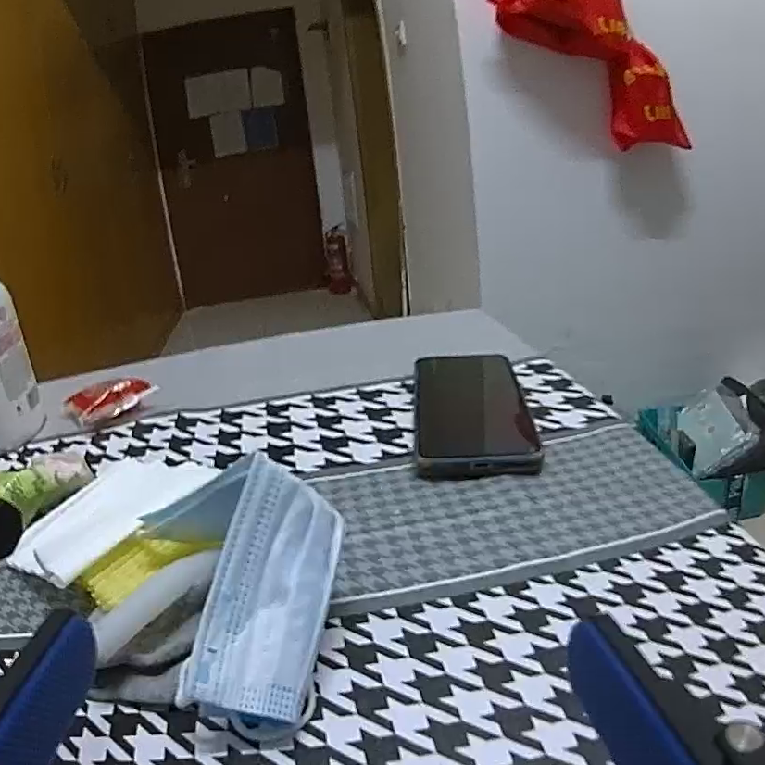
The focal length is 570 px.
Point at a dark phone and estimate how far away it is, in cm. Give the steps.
Location: (475, 426)
Edges: (415, 418), (530, 414)
Span in the image = √((530 - 415)² + (418 - 414)²) = 115 px
Physical span ≈ 7.6 cm
Depth = focal length · physical span / span in the image = 570 · 7.6 / 115 = 37.7 cm
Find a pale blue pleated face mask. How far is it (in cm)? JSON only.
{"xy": [248, 669], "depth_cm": 18.2}
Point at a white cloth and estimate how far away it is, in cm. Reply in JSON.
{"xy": [63, 543], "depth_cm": 25.6}
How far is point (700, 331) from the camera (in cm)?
141.7
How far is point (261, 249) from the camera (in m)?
3.73
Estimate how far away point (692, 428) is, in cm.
137.7
